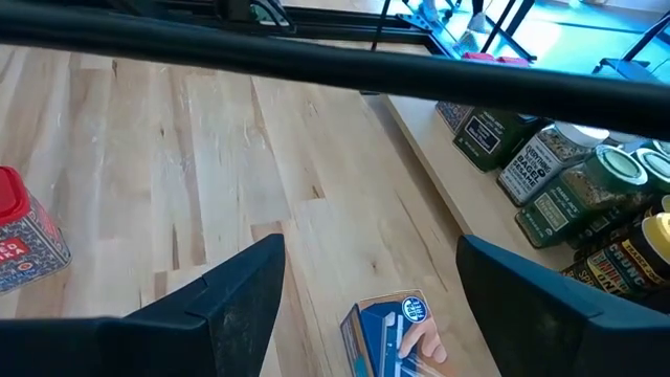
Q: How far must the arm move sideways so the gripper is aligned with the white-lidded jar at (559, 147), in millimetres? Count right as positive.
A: 197
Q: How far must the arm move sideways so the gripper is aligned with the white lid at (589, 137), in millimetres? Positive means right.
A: 211
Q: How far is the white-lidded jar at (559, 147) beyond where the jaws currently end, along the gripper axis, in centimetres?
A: 21.8
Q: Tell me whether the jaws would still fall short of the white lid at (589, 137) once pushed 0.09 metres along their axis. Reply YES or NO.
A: YES
